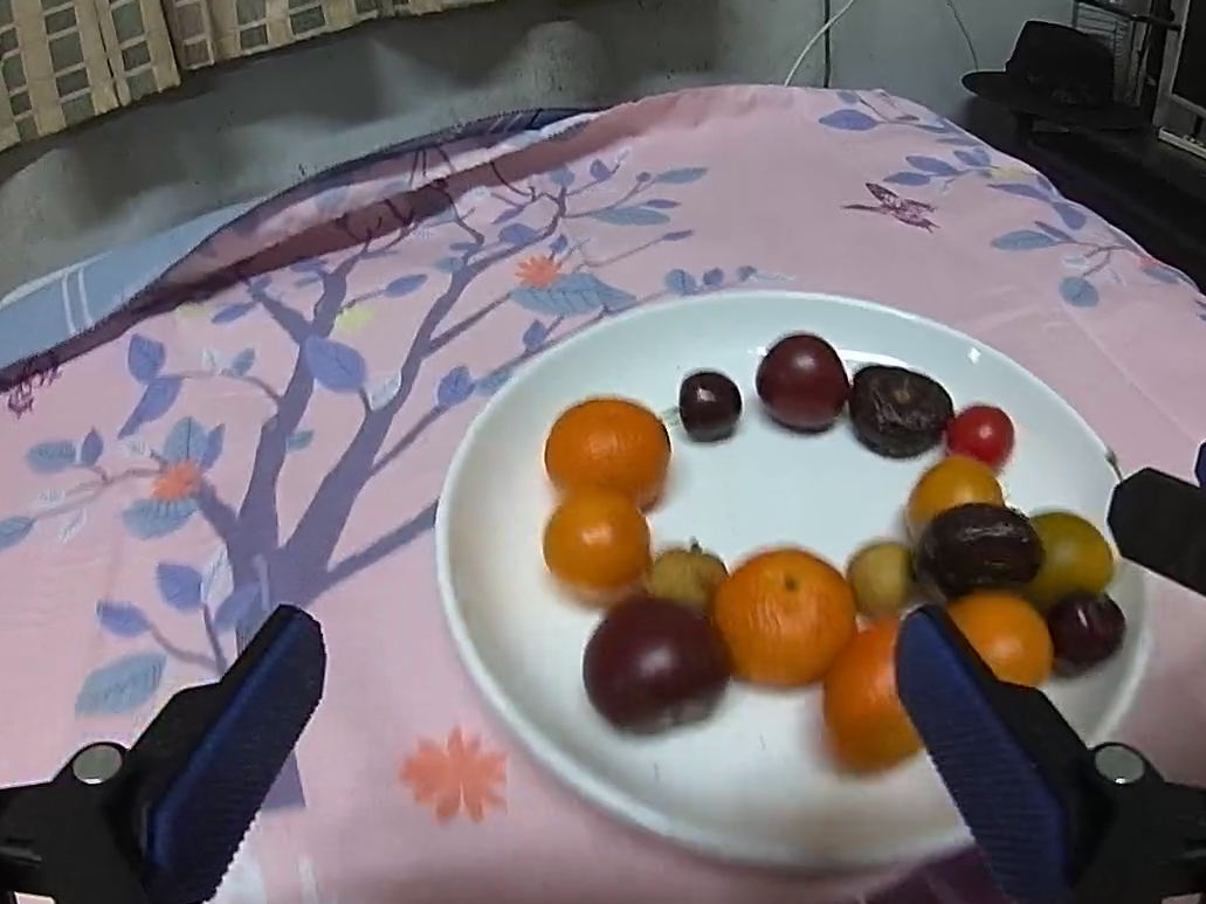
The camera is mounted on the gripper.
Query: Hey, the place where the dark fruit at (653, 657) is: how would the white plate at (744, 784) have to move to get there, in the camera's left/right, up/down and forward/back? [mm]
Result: left: 27, then up: 42, then back: 2
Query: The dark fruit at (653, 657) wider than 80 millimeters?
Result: no
